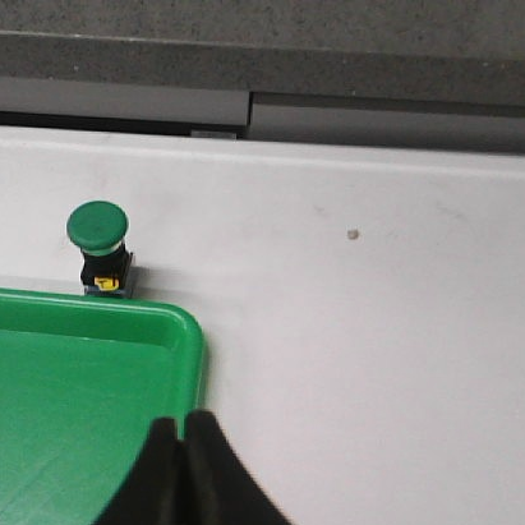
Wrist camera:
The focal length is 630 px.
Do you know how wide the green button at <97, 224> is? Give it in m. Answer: Probably around 0.037m.
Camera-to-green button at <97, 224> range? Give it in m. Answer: Approximately 0.387m.
